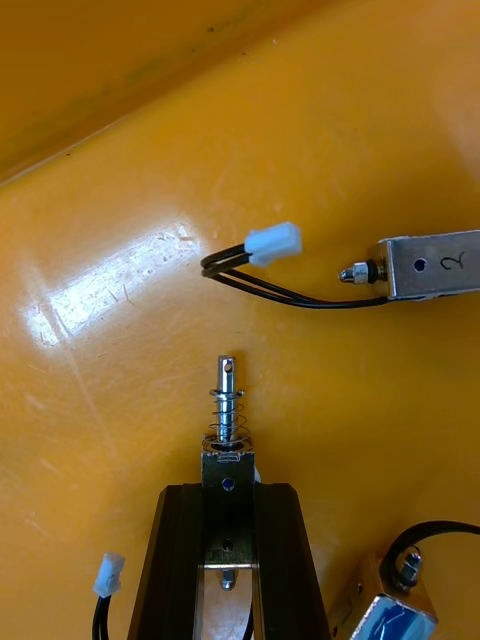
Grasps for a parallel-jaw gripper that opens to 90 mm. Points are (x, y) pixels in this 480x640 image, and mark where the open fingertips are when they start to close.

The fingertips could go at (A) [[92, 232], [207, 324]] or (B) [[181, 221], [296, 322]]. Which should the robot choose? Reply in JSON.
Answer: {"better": "B", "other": "slips"}

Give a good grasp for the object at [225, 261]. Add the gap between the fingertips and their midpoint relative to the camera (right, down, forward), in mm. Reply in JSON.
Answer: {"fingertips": [[234, 202], [257, 320]], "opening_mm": 28, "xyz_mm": [4, -12, 93]}

